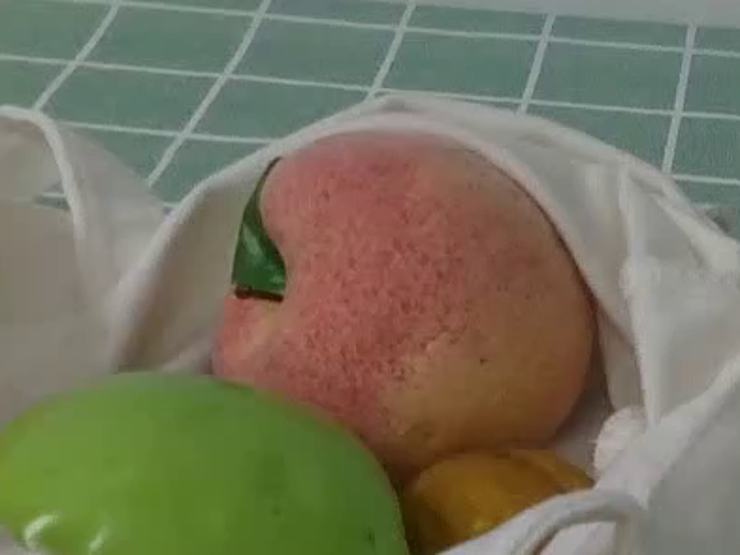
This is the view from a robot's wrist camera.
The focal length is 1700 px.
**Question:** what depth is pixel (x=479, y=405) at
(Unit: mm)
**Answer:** 330 millimeters

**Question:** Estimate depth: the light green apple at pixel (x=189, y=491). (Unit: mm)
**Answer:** 278 millimeters

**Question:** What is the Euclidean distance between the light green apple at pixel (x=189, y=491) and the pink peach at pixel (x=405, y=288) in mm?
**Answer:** 73 millimeters

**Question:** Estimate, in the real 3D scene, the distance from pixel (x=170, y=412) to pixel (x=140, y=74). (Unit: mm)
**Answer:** 288 millimeters

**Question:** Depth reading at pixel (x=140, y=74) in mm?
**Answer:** 565 millimeters

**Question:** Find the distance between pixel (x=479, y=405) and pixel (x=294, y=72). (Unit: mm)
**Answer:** 259 millimeters

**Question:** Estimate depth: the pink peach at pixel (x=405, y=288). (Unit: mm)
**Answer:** 333 millimeters

